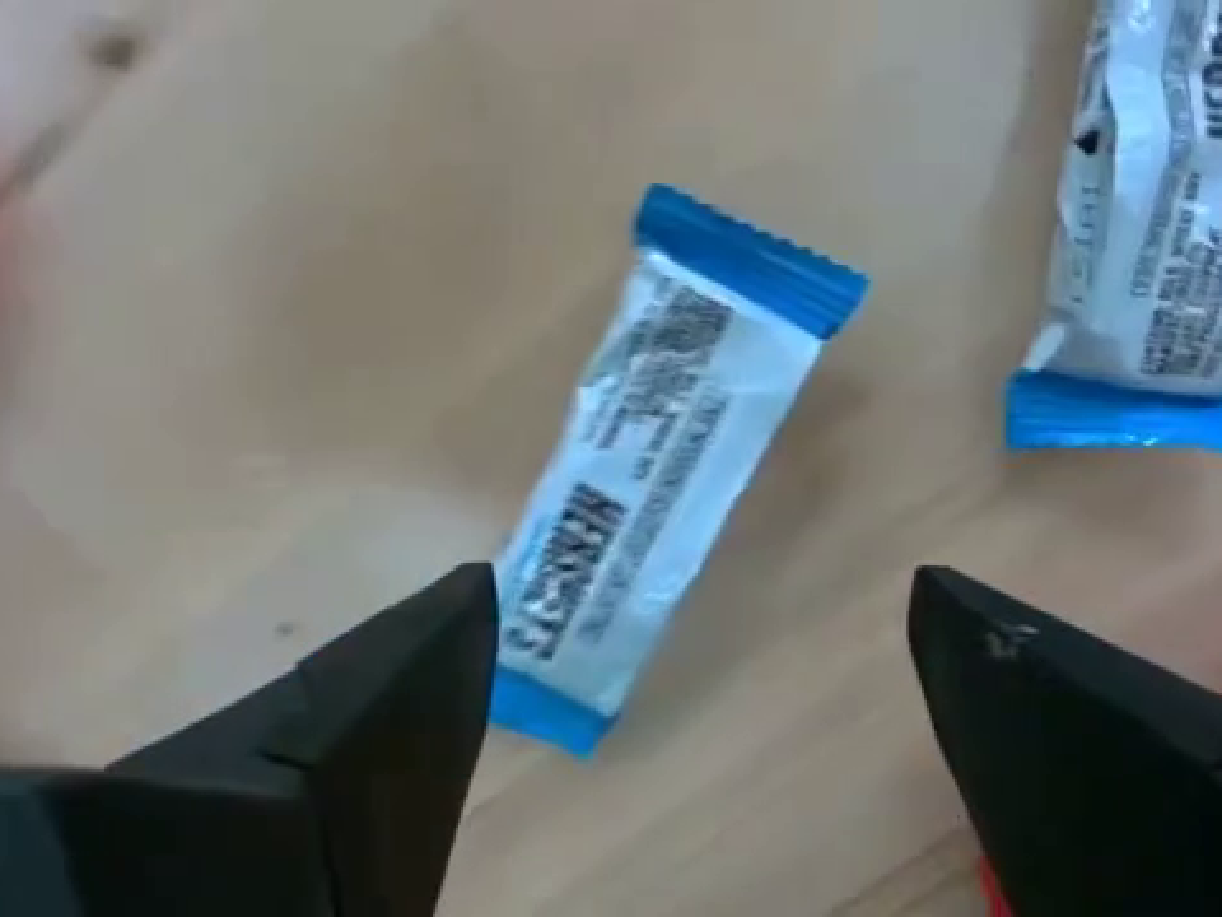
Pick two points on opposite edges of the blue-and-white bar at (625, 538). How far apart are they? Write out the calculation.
Real span ≈ 8.3 cm
Endpoints: (537, 740), (761, 229)
Span in the image = √((761 - 537)² + (740 - 229)²) = 558 px
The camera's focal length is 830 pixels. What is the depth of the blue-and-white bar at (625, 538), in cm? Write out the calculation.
Depth = focal length × real span / span in the image = 830 × 8.3 / 558 = 12.3 cm
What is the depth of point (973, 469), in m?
0.14
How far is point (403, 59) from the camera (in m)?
0.12
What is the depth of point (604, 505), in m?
0.12
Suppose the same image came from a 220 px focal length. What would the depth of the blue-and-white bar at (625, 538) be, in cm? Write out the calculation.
Depth = focal length × real span / span in the image = 220 × 8.3 / 558 = 3.3 cm
